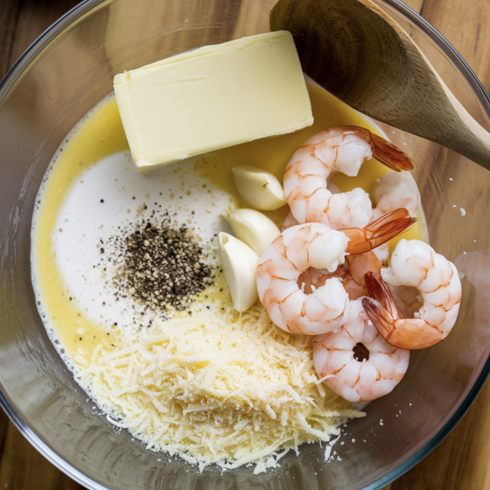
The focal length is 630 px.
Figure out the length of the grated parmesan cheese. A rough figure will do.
14 cm

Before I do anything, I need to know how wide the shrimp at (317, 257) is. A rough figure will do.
5 cm

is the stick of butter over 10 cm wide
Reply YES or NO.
NO

